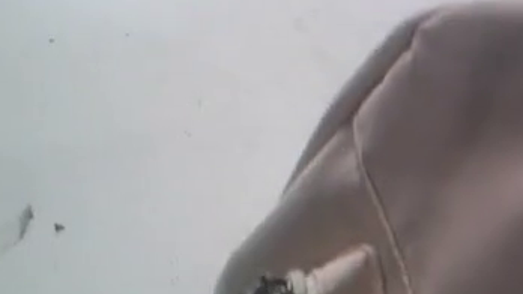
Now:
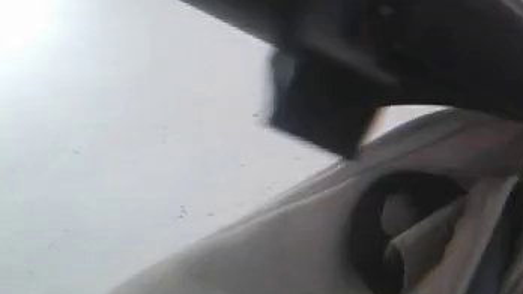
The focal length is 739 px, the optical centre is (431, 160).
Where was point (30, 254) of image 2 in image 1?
[304, 13]
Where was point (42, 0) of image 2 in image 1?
out of view
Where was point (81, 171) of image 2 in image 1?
out of view
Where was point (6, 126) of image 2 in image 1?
out of view
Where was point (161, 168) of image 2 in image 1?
out of view
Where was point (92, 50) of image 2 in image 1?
out of view
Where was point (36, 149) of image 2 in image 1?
out of view
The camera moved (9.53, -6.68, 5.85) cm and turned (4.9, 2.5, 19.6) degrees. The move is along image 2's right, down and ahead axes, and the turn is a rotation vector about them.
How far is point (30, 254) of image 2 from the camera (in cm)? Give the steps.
In image 1: (304, 13)
Lens distortion: small
Corrected for the turn = (304, 13) rotated by (-4.9, -2.5, -19.6) degrees = (241, 132)
Shift in x = 241 - 30 = 211 px
Pixels from centre = 241 - 431 = -190 px
Depth = (focal length * move right - pixels from centre * move ahead) / shift = (739 * 9.53 - (-190) * 5.85) / 211 = (7042.67 - (-1111.5)) / 211 = 8154.17 / 211 = 38.6 cm
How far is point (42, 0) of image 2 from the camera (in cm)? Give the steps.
In image 1: out of view, so can't triangulate
Depth by eye: about 52.7 cm
